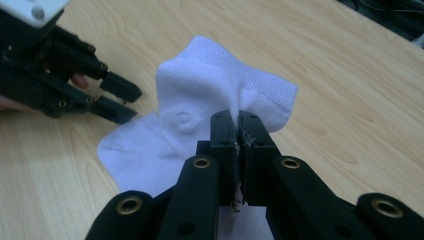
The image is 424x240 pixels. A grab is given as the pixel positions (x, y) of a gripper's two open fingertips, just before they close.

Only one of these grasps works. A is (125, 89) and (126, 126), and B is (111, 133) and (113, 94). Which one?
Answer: B

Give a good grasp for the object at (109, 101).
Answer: [[110, 127], [117, 99]]

